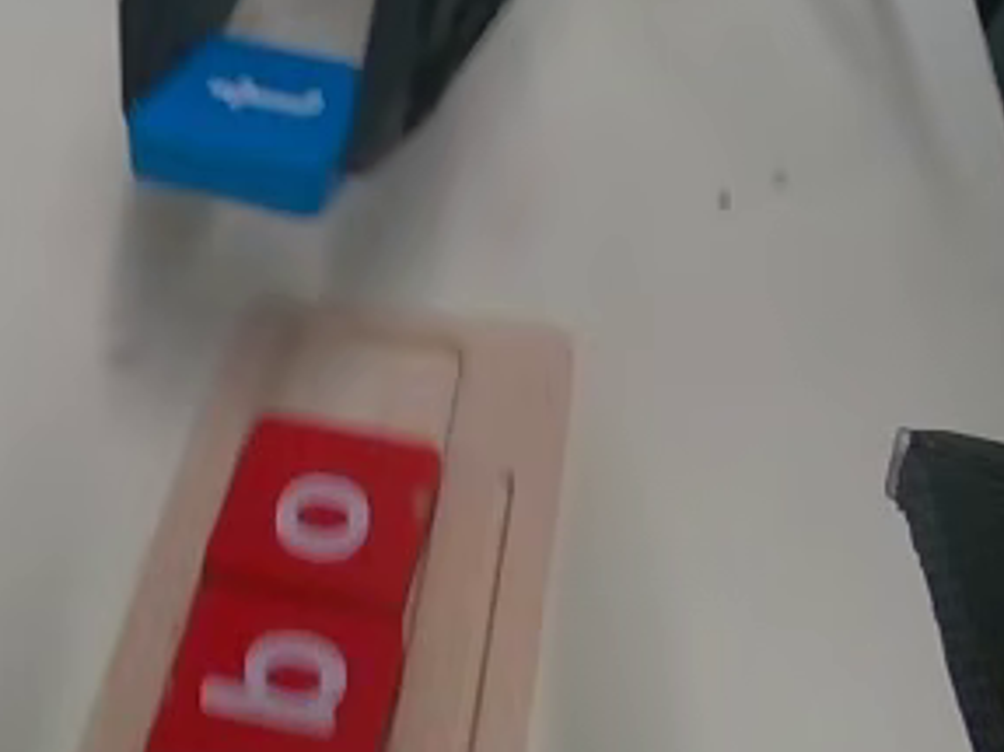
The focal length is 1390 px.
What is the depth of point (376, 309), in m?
0.24
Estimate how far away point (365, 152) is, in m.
0.19
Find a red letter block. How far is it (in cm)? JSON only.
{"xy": [274, 715], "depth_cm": 18.6}
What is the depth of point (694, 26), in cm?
29.7
